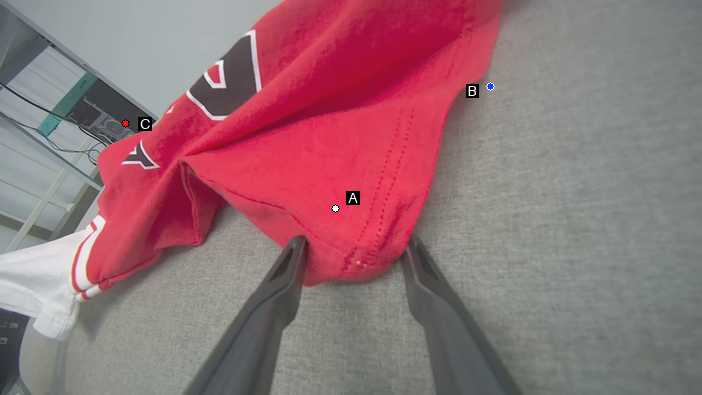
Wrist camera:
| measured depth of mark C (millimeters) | 1213 |
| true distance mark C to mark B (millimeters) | 1601 |
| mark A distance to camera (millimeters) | 111 |
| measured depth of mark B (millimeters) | 107 |
